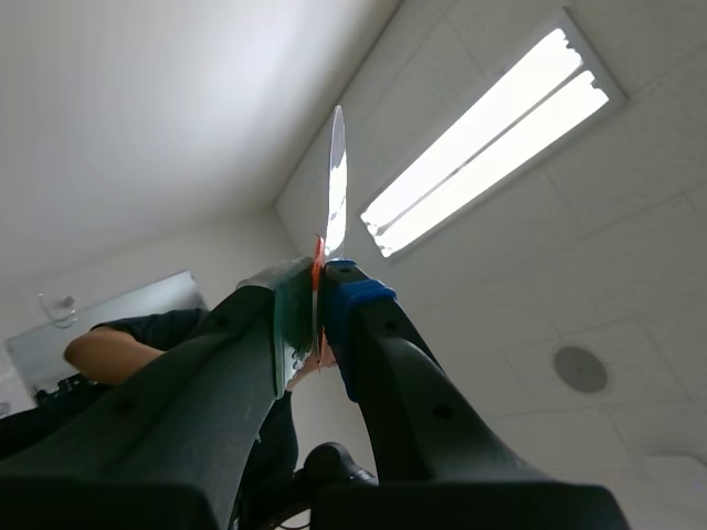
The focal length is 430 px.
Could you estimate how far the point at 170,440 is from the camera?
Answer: Depth: 6.0cm.
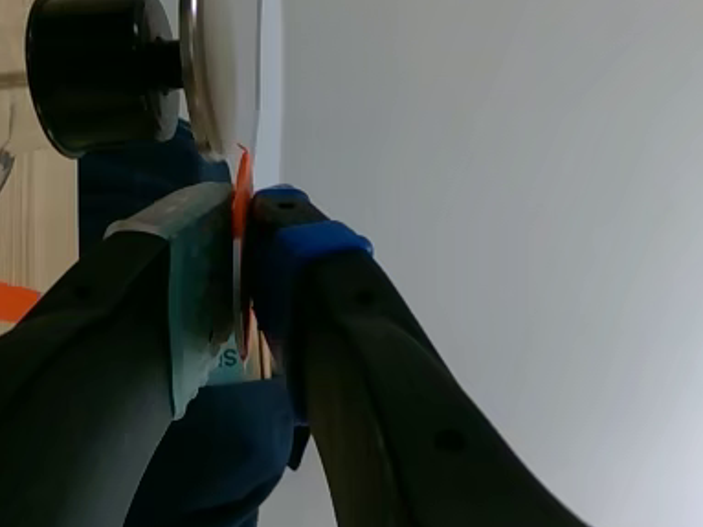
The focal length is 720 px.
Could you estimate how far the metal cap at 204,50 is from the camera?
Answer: Depth: 14.4cm.
